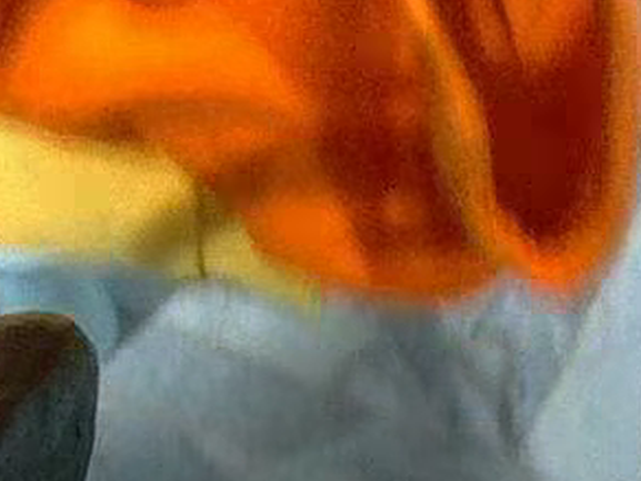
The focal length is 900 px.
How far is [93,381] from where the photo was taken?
0.353ft

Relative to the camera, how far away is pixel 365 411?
723 mm

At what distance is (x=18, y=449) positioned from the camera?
75mm

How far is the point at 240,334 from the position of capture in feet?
2.356

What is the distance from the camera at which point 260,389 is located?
71.1 cm

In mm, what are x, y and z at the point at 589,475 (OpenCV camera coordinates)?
(231, 203, 749)

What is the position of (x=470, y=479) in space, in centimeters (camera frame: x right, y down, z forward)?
(12.5, 20.1, 72.8)

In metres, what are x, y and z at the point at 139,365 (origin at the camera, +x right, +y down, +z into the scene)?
(-0.142, 0.100, 0.697)

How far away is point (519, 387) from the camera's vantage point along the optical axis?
756 mm

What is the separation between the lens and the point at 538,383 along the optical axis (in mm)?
761

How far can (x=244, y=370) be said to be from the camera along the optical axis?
2.336 feet

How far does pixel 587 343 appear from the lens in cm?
77.9
